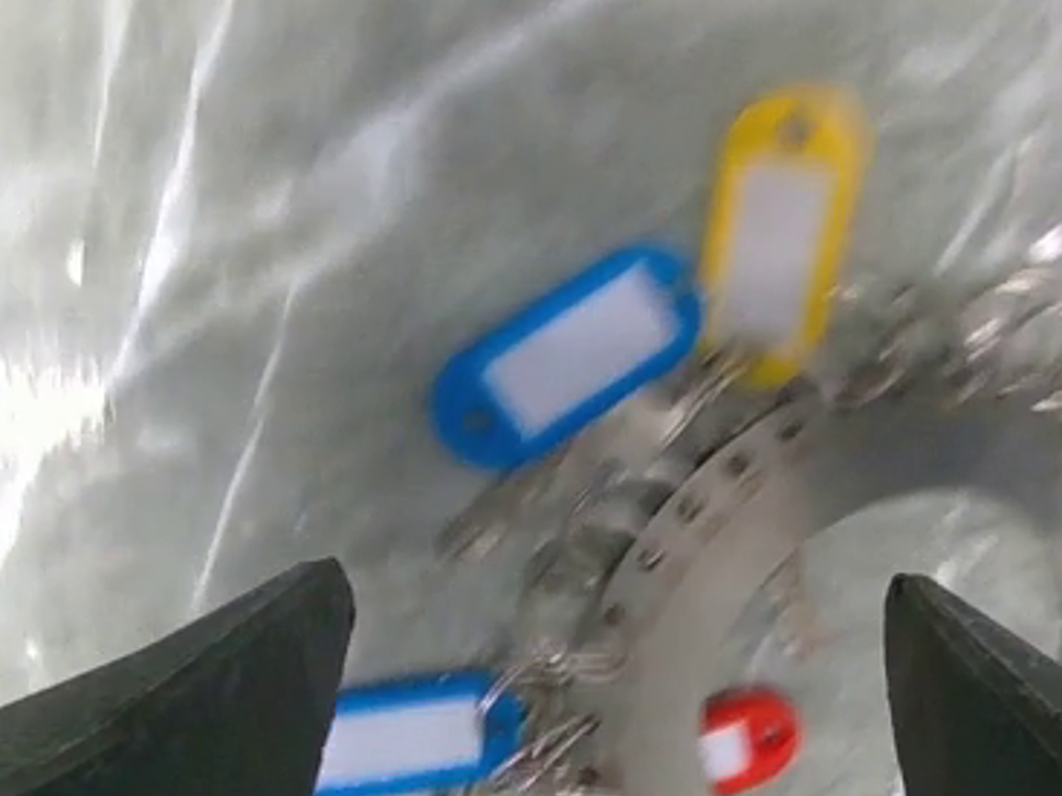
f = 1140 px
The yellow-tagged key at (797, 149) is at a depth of 18.9 cm.
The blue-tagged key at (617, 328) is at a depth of 19.0 cm.
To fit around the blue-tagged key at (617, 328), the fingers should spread 2.3 cm.
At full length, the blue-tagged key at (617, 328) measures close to 5.0 cm.
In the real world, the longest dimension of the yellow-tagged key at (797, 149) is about 4.4 cm.
